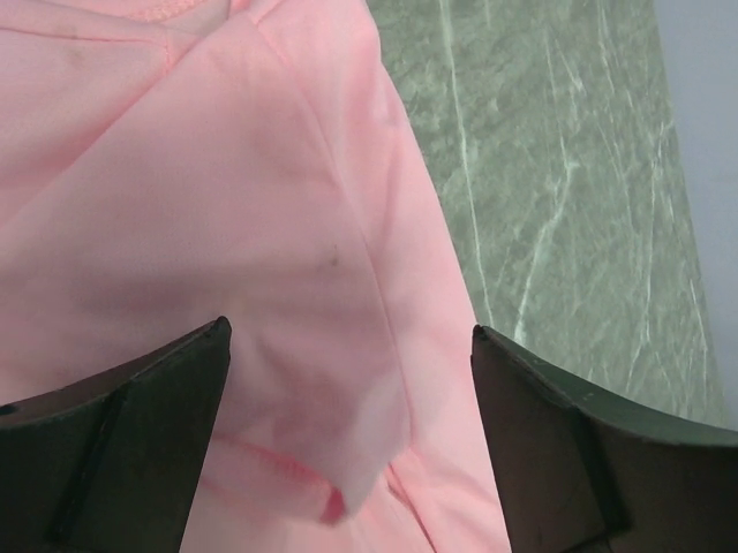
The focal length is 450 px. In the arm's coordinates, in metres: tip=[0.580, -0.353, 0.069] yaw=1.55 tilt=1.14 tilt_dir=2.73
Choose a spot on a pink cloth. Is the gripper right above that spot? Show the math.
Pink cloth: pixel (211, 158)
Going straight down, the gripper lands at: (301, 332)
Gap right in the image ~ -0.037 m
Gap up in the image ~ 0.060 m
Image right, in the arm's axes = (cos(yaw), sin(yaw)) = (cos(1.55), sin(1.55)) = (0.021, 1.000)
Image up, in the arm's axes = (-sin(yaw), cos(yaw)) = (-1.000, 0.021)
Move = gap right * image right + gap up * image up = -0.037 * (0.021, 1.000) + 0.060 * (-1.000, 0.021) = (-0.061, -0.036) m
New position = tip + move = (0.580, -0.353) + (-0.061, -0.036) = (0.519, -0.389) m
Distance to move = sqrt((-0.061)**2 + (-0.036)**2) = 0.071 m
Lined up (within 0.02 m)? 0.071 >= 0.02, so no
